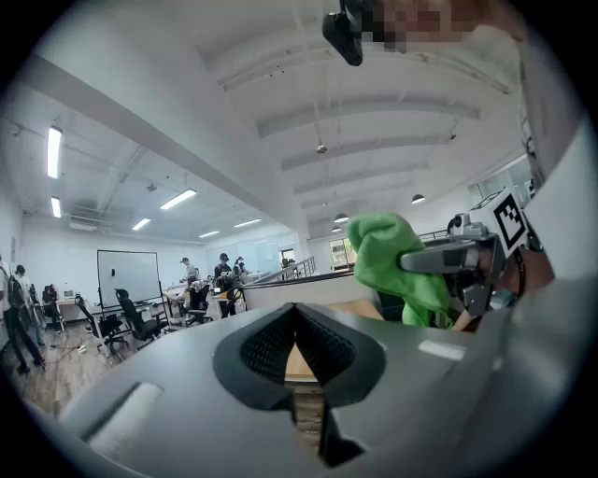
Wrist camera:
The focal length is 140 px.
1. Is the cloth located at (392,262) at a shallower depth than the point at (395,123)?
yep
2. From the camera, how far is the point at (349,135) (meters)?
3.064m
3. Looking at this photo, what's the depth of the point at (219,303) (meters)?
2.253m
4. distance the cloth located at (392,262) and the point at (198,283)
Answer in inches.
127.8in
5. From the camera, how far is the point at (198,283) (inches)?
96.9in
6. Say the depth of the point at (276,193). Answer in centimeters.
315.8cm
